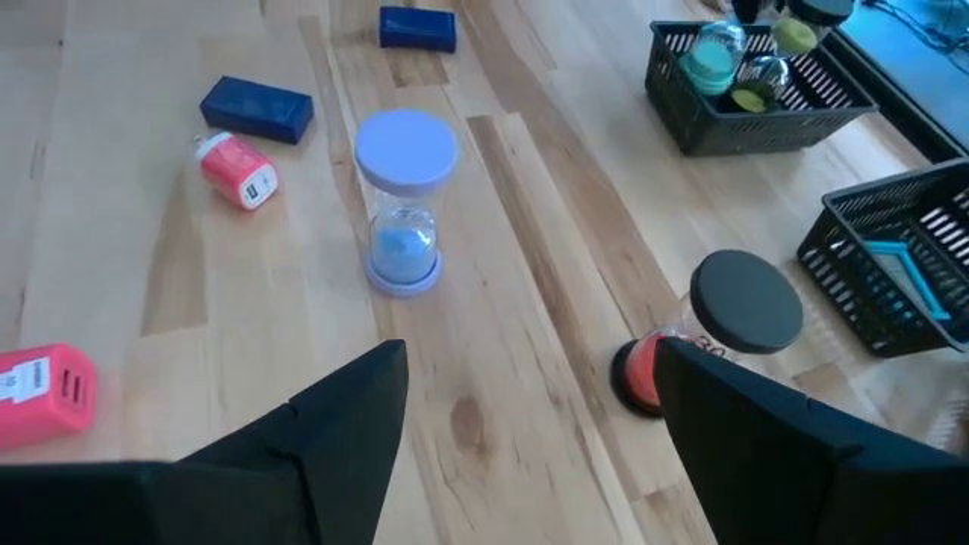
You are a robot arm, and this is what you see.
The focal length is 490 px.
<question>Which way should the wrist shift in the image, right or left, to go from hovering above the dark blue block at (250,108) to hovering above the pink usb charger?</question>
<answer>left</answer>
<question>A bar sliding in from the right side of the image would reach which one last, the dark blue block at (250,108) or the pink usb charger?</question>
<answer>the pink usb charger</answer>
<question>Treating the image as a 2D array with row 0 at the bottom, is the pink usb charger in a higher-numbered row than the dark blue block at (250,108)?</question>
<answer>no</answer>
